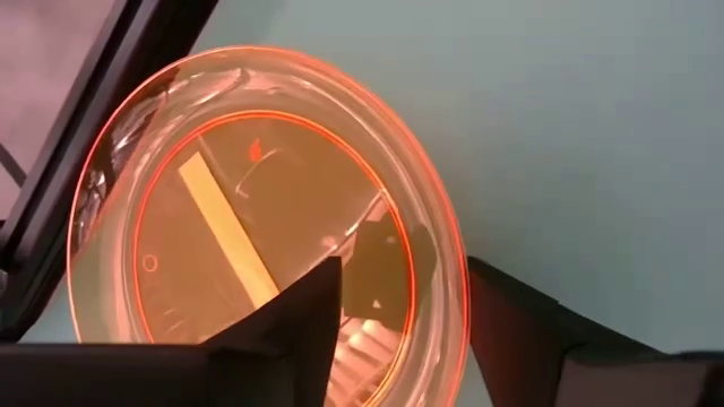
gripper-frame up/down to the small translucent orange plate at (226, 170) - up by 2.6 cm
gripper advance to level with the small translucent orange plate at (226, 170) - 1.9 cm
the small translucent orange plate at (226, 170) sideways correction - left by 5.5 cm
